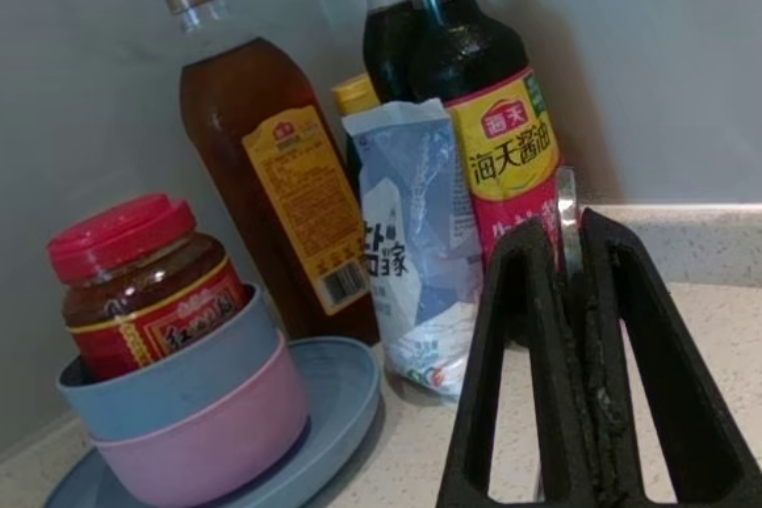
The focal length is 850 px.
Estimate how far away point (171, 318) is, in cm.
42.3
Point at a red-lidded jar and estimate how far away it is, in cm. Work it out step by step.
Position in the image: (147, 273)
Edges: (64, 317), (219, 243)
Size in the image = sqrt((219 - 64)^2 + (317 - 243)^2) = 172 px
Actual size: about 8.4 cm
Depth = focal length * actual size / size in the image = 850 * 8.4 / 172 = 41.5 cm
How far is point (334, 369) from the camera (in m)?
0.521
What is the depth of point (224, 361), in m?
0.430
